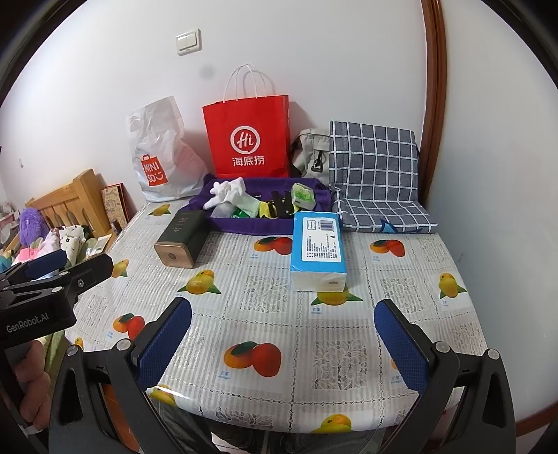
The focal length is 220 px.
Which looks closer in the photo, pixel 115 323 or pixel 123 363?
pixel 123 363

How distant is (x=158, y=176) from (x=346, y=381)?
2.214 ft

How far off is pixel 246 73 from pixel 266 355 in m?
0.736

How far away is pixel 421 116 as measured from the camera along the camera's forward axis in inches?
21.66

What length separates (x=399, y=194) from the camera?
542mm

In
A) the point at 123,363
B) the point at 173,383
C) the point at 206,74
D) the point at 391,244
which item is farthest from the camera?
the point at 206,74

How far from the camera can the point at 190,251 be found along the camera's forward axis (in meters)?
0.398

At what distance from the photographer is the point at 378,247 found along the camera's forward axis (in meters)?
0.432

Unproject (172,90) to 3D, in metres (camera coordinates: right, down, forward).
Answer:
(-0.390, -0.514, 0.548)

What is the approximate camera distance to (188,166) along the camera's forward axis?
57.3 centimetres

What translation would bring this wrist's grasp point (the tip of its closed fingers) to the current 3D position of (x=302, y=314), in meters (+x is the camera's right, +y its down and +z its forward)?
(0.030, 0.087, 0.198)

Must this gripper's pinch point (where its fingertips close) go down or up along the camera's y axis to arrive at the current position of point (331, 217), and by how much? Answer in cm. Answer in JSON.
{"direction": "up", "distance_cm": 7.7}

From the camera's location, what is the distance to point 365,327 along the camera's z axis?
0.984 feet

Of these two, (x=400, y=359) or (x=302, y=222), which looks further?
(x=302, y=222)

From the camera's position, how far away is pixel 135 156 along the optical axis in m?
0.520

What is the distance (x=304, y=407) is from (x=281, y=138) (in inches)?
23.62

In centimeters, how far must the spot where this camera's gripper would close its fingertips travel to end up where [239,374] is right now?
21.1

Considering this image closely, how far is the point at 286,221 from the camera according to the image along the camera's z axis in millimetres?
466

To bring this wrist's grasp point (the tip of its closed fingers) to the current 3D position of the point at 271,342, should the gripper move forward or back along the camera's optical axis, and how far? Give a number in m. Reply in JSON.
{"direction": "forward", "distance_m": 0.166}

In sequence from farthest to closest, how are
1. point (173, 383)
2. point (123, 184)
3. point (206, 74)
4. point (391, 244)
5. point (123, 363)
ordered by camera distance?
1. point (123, 184)
2. point (206, 74)
3. point (391, 244)
4. point (173, 383)
5. point (123, 363)

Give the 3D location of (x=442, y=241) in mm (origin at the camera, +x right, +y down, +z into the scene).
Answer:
(402, 9, 437)

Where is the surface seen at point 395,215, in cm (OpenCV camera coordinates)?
(27.9, -5.6, 48.1)

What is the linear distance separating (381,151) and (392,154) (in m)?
0.036

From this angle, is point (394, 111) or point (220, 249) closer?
point (220, 249)

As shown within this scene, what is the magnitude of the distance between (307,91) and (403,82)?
334 mm

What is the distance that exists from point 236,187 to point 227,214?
0.253 feet

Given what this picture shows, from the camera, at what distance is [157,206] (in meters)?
0.615
